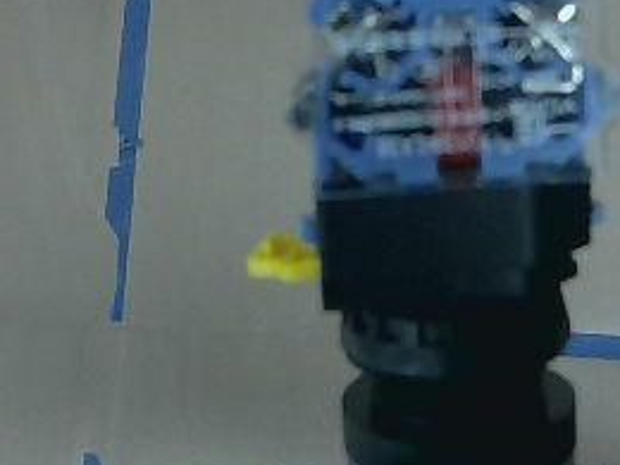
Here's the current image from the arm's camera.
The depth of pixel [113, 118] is 0.44 m.
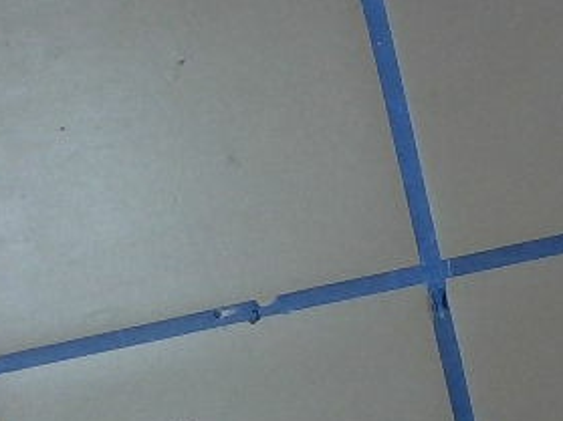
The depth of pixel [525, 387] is 0.48 m.
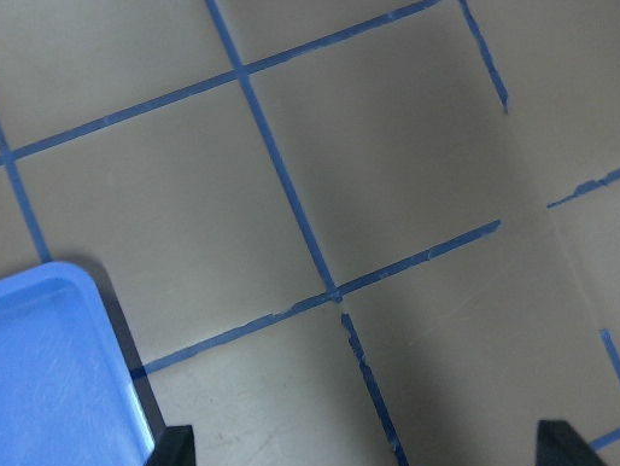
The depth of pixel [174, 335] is 0.54 m.
